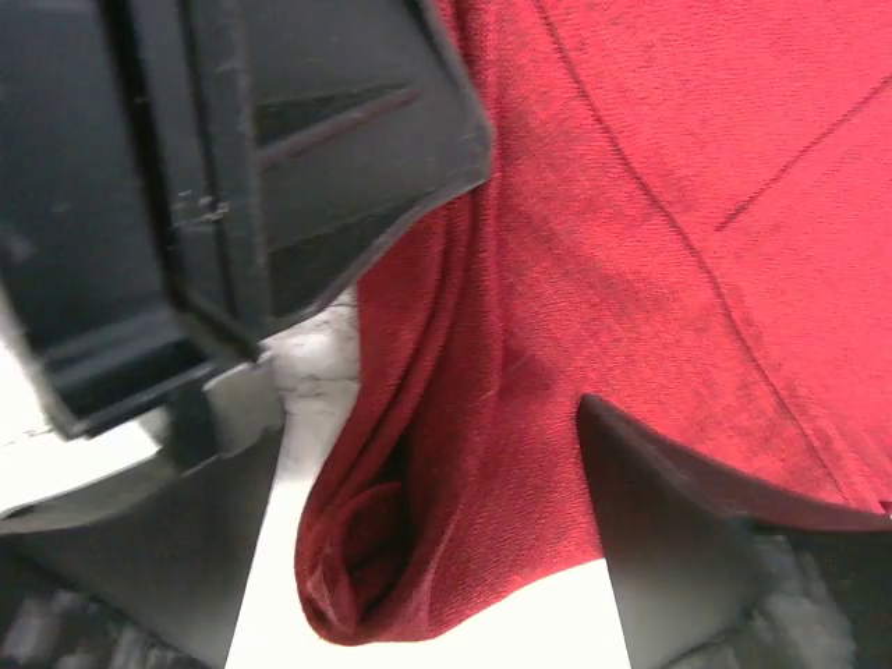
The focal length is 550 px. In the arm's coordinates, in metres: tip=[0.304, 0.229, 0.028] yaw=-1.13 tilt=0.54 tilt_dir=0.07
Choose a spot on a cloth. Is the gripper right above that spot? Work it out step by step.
Cloth: pixel (671, 251)
Where the gripper would land: (427, 408)
Offset right in the picture ≈ 0.077 m
Offset up in the picture ≈ 0.037 m
Picture right, in the arm's axes = (cos(yaw), sin(yaw)) = (cos(-1.13), sin(-1.13)) = (0.427, -0.904)
Picture up, in the arm's axes = (-sin(yaw), cos(yaw)) = (0.904, 0.427)
Move = offset right · picture right + offset up · picture up = 0.077 · (0.427, -0.904) + 0.037 · (0.904, 0.427) = (0.066, -0.054) m
New position = tip + move = (0.304, 0.229) + (0.066, -0.054) = (0.370, 0.175) m
Length of the move = √(0.066² + (-0.054)²) = 0.085 m
Lined up (within 0.02 m)? 0.085 ≥ 0.02, so no
